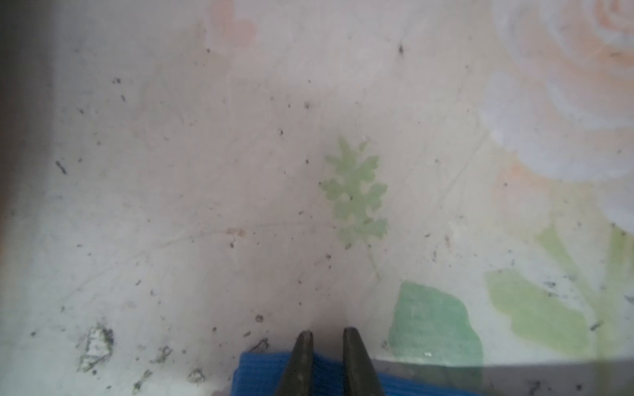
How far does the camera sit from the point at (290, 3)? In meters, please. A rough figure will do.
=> Looks like 0.09 m.
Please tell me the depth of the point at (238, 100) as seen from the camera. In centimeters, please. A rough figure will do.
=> About 9 cm.
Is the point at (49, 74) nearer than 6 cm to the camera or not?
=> no
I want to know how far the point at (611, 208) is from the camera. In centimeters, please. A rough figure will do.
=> About 9 cm from the camera.
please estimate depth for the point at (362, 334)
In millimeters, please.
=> About 99 mm.
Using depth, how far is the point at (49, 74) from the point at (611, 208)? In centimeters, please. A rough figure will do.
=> Roughly 20 cm.
